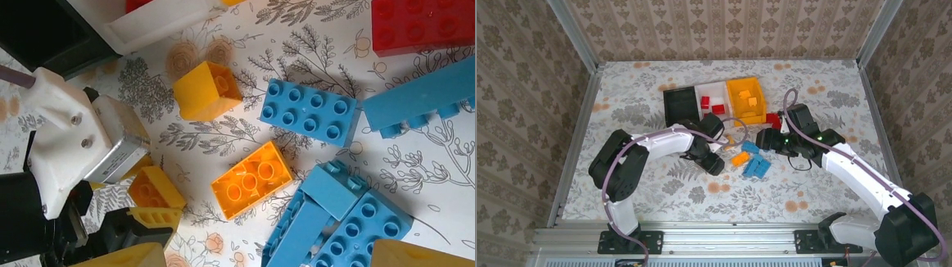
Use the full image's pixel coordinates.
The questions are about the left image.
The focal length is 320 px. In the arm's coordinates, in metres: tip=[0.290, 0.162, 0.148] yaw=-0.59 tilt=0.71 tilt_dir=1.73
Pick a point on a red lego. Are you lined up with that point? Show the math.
Red lego: at (434, 16)
Where the gripper would land, going straight down: (358, 202)
Gap right in the image ≈ 0.044 m
Gap up in the image ≈ 0.103 m
Image right, in the arm's axes = (cos(yaw), sin(yaw)) = (cos(-0.59), sin(-0.59)) = (0.831, -0.556)
Image up, in the arm's axes = (-sin(yaw), cos(yaw)) = (0.556, 0.831)
Move = gap right · image right + gap up · image up = 0.044 · (0.831, -0.556) + 0.103 · (0.556, 0.831) = (0.094, 0.061) m
New position = tip + move = (0.290, 0.162) + (0.094, 0.061) = (0.384, 0.223) m
Distance to move = √(0.094² + 0.061²) = 0.112 m
Lined up (within 0.02 m)? 0.112 ≥ 0.02, so no
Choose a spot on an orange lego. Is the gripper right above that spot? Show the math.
Orange lego: at (251, 178)
Where the gripper would land, going straight down: (358, 202)
Gap right in the image ≈ -0.079 m
Gap up in the image ≈ 0.011 m
Image right, in the arm's axes = (cos(yaw), sin(yaw)) = (cos(-0.59), sin(-0.59)) = (0.831, -0.556)
Image up, in the arm's axes = (-sin(yaw), cos(yaw)) = (0.556, 0.831)
Move = gap right · image right + gap up · image up = -0.079 · (0.831, -0.556) + 0.011 · (0.556, 0.831) = (-0.060, 0.053) m
New position = tip + move = (0.290, 0.162) + (-0.060, 0.053) = (0.230, 0.215) m
Distance to move = √((-0.060)² + 0.053²) = 0.080 m
Lined up (within 0.02 m)? 0.080 ≥ 0.02, so no
